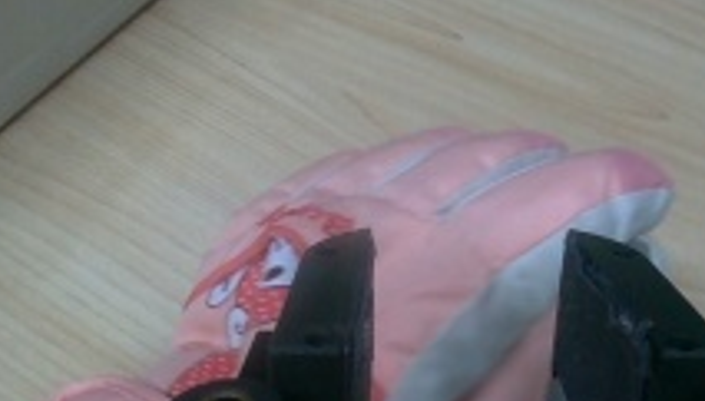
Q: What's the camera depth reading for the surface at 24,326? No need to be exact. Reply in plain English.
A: 0.25 m or so.
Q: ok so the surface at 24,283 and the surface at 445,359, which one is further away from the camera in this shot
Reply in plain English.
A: The surface at 24,283 is more distant.
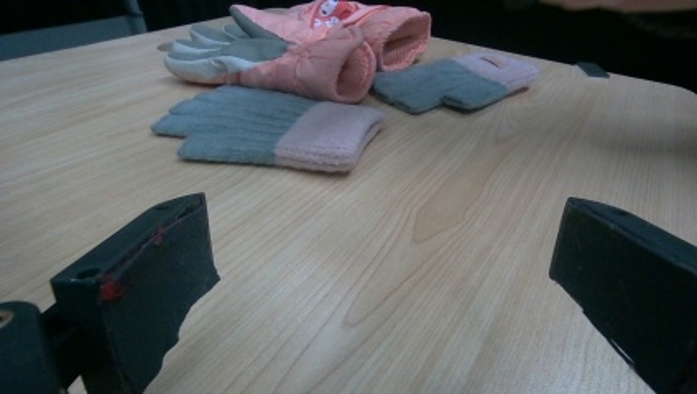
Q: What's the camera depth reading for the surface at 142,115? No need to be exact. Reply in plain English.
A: 0.28 m or so.
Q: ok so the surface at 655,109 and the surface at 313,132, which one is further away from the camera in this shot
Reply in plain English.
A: The surface at 655,109 is more distant.
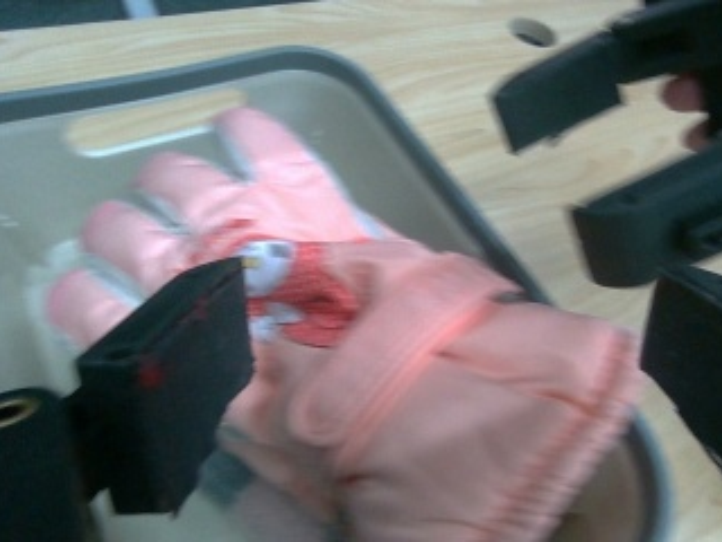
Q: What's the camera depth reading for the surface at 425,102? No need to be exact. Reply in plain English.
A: 0.38 m or so.
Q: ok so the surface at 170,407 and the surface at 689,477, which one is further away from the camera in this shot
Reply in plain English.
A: The surface at 689,477 is more distant.
